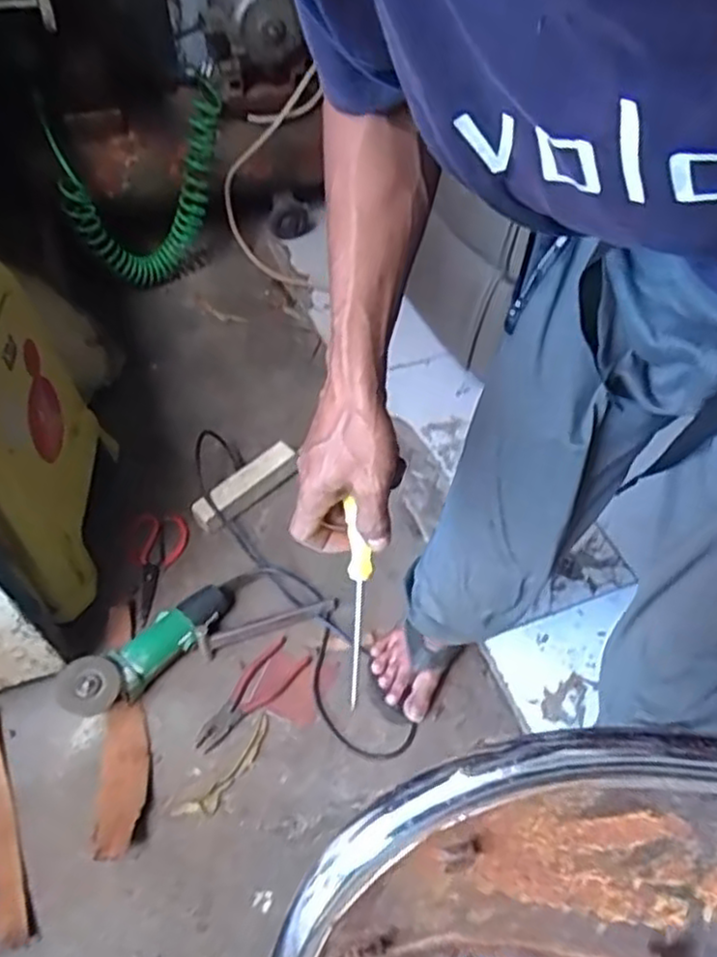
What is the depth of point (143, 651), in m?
0.970
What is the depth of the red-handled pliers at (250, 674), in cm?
102.1
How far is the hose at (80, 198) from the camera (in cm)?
151.9
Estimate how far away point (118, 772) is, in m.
0.921
